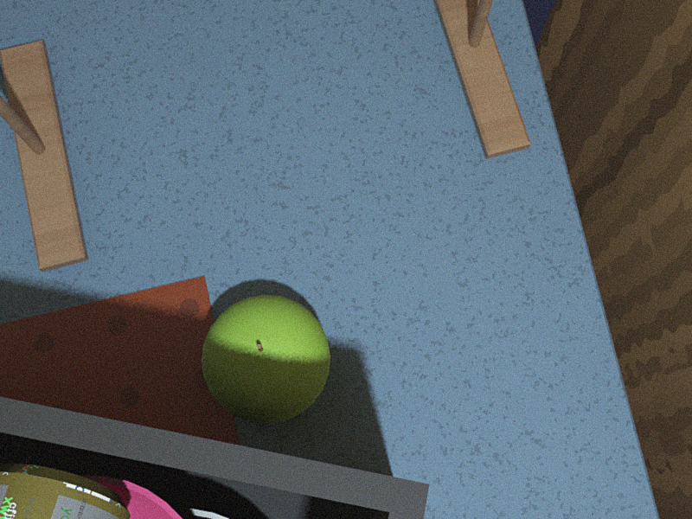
Estimate the real-world distance between pixel (x=66, y=418) and pixel (x=426, y=176). (Unit: m)
0.324 meters.
Find the distance between pixel (x=21, y=57) and the camera. (Unit: m)
0.588 meters.
nearer the camera? pixel (x=292, y=10) or pixel (x=66, y=418)
Pixel (x=66, y=418).
